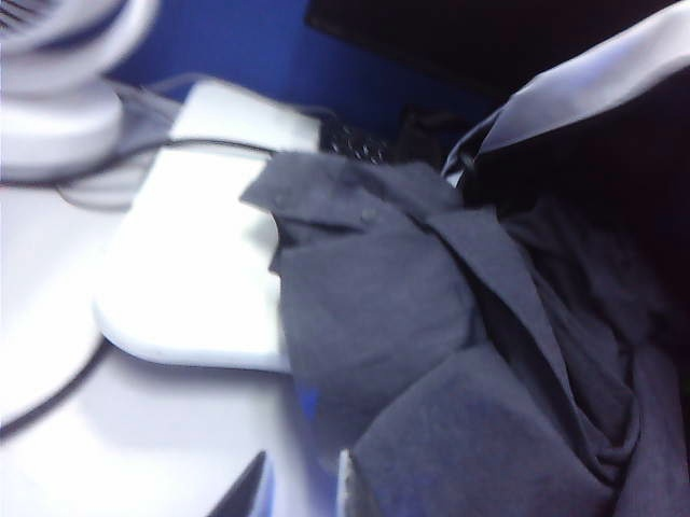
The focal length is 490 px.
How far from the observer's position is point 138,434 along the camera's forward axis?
298 mm

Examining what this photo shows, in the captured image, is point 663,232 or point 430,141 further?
point 430,141

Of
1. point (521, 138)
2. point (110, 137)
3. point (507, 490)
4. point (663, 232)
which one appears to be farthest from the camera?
point (110, 137)

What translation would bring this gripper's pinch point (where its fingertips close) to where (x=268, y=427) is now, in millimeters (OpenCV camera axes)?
(-49, 76, 240)

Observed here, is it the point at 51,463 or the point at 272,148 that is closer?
the point at 51,463

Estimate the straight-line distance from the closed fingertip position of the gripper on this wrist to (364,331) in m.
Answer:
0.17

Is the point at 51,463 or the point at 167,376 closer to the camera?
the point at 51,463

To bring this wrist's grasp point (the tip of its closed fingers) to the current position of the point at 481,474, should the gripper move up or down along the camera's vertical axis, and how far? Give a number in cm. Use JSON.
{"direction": "down", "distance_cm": 6.2}

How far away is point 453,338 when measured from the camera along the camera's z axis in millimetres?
265

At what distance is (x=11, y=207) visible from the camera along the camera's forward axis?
402 mm

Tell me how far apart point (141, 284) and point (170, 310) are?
0.091 feet

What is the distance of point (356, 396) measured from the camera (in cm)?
24.8

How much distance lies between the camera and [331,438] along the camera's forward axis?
9.98 inches

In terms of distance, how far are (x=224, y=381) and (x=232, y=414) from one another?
26mm

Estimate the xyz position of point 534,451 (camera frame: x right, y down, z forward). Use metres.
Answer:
(0.086, 0.092, 0.236)

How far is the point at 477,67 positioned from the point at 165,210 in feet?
1.20

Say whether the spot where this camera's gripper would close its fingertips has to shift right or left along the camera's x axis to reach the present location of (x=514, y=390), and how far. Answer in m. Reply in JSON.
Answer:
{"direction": "right", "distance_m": 0.093}

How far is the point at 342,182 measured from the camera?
0.35m

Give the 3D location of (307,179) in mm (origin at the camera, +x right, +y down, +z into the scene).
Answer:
(-34, -60, 362)

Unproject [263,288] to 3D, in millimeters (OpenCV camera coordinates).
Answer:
(-67, 21, 360)

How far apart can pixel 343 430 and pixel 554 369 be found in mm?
115

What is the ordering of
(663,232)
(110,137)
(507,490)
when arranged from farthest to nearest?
(110,137), (663,232), (507,490)

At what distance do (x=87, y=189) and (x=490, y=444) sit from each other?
16.15 inches

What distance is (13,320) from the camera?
0.33 metres

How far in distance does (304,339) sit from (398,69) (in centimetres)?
49.4

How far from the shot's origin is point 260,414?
34.0 cm

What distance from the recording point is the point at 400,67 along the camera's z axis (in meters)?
0.65
